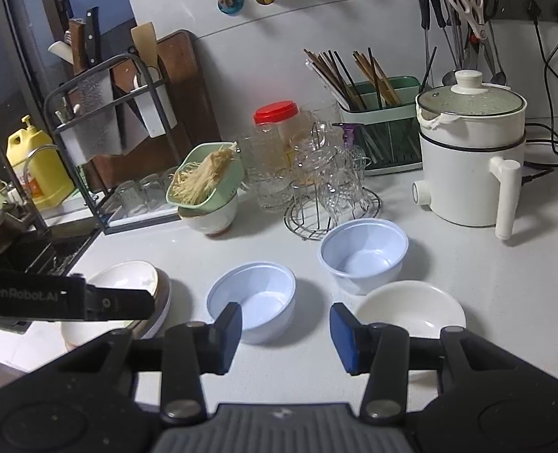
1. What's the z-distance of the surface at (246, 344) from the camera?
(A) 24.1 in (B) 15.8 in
(B) 15.8 in
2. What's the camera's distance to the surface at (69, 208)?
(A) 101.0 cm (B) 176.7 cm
(A) 101.0 cm
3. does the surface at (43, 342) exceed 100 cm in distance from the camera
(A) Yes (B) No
(B) No
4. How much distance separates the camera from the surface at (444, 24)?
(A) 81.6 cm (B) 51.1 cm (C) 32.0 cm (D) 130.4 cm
(B) 51.1 cm
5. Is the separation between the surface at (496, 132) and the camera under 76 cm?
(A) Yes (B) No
(A) Yes
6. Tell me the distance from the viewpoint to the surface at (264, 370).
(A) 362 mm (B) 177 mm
(A) 362 mm
